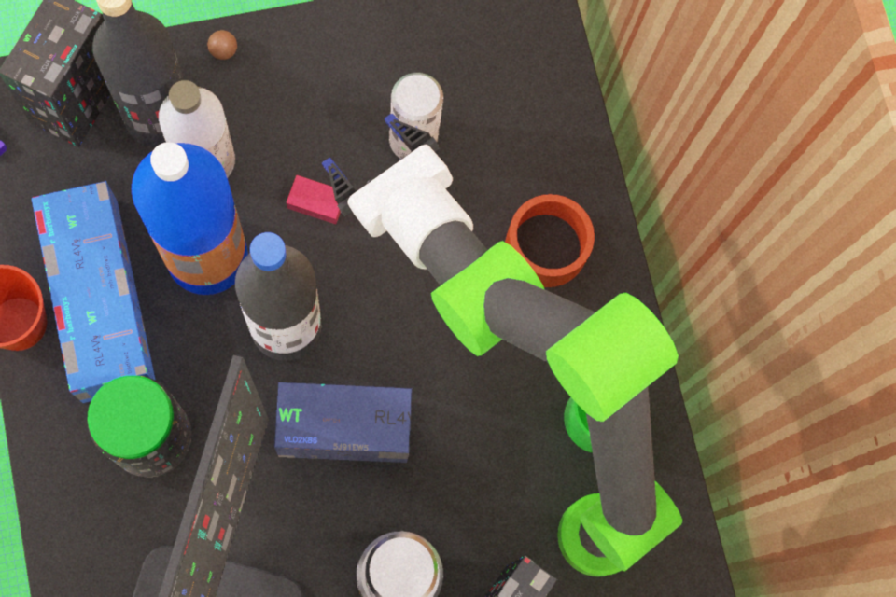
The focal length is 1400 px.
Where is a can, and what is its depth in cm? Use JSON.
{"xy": [415, 107], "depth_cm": 143.6}
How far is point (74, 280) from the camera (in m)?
1.439
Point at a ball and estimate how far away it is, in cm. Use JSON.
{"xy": [222, 45], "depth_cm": 155.1}
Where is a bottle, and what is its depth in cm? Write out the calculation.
Location: (279, 298)
Edge pixels: (241, 308), (316, 284)
Size in pixels = √((316 - 241)² + (308 - 284)²) = 79 px
Physical size ≈ 7.3 cm
Distance = focal length × physical size / size in pixels = 1400 × 7.3 / 79 = 129.4 cm
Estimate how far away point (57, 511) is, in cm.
144.9
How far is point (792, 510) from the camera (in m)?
1.344
